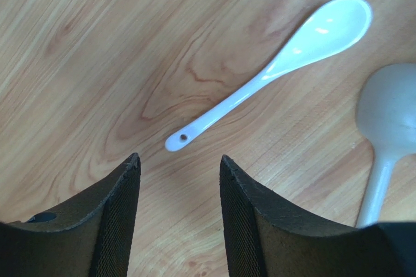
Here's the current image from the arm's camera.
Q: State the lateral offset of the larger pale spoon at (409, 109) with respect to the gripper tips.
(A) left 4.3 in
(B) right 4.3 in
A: (B) right 4.3 in
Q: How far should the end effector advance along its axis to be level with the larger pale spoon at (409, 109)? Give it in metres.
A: 0.017 m.
